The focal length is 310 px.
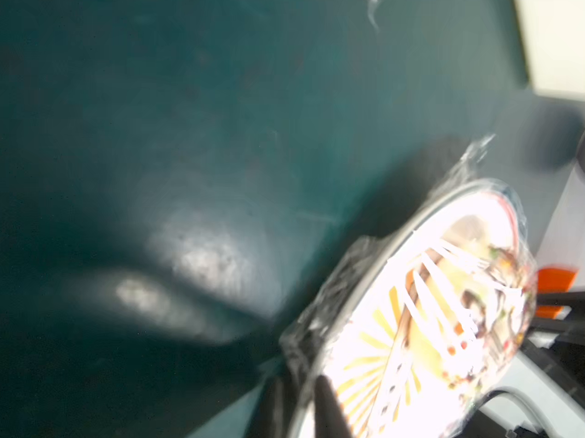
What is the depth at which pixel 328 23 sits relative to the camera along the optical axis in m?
0.07

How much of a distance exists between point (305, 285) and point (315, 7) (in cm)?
6.9

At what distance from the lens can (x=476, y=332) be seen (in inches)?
5.54

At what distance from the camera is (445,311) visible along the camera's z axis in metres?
0.13

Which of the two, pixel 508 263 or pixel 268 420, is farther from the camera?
pixel 508 263

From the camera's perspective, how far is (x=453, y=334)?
0.437ft

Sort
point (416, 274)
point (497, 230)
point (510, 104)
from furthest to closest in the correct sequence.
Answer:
1. point (510, 104)
2. point (497, 230)
3. point (416, 274)

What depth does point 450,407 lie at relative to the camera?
155mm

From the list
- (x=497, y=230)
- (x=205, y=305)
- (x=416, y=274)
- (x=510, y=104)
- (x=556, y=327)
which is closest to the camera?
(x=205, y=305)

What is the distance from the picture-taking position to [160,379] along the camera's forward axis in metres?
0.07

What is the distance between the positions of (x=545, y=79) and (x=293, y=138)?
0.614 feet

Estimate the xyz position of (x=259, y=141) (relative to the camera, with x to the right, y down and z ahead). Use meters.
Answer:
(-0.007, -0.016, 0.068)

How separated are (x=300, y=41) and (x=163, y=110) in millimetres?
33

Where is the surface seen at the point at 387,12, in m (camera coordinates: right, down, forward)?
(0.025, -0.051, 0.082)

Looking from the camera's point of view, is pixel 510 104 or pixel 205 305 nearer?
pixel 205 305

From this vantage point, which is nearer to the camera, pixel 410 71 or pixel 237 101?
pixel 237 101

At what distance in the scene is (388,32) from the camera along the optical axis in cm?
8.5

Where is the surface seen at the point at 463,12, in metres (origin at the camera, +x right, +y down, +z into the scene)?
(0.060, -0.067, 0.107)

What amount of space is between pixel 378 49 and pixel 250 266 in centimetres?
6.4

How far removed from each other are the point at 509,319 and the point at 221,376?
14.8 cm

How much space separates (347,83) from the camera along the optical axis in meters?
0.08

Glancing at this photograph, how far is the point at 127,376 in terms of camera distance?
66 mm
